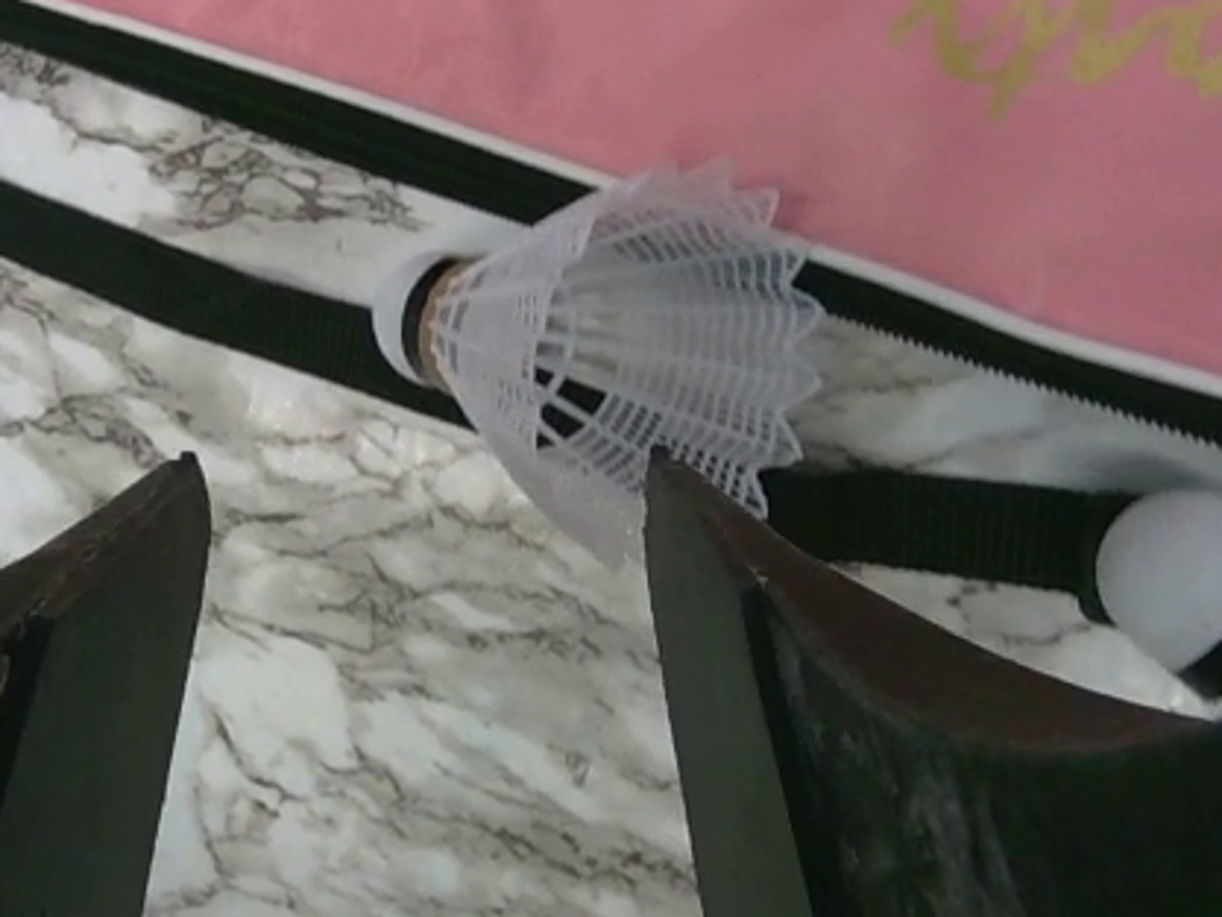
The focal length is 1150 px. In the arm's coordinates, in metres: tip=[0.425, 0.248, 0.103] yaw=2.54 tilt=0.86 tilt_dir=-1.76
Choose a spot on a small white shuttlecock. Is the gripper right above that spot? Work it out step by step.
Small white shuttlecock: pixel (634, 323)
Spot straight below the gripper: (597, 408)
Gap right in the picture ≈ 0.006 m
Gap up in the picture ≈ 0.015 m
Picture right, in the arm's axes = (cos(yaw), sin(yaw)) = (cos(2.54), sin(2.54)) = (-0.824, 0.566)
Picture up, in the arm's axes = (-sin(yaw), cos(yaw)) = (-0.566, -0.824)
Move = gap right × picture right + gap up × picture up = 0.006 × (-0.824, 0.566) + 0.015 × (-0.566, -0.824) = (-0.013, -0.009) m
New position = tip + move = (0.425, 0.248) + (-0.013, -0.009) = (0.412, 0.239) m
Length of the move = √((-0.013)² + (-0.009)²) = 0.016 m
Lined up (within 0.02 m)? 0.016 < 0.02, so yes
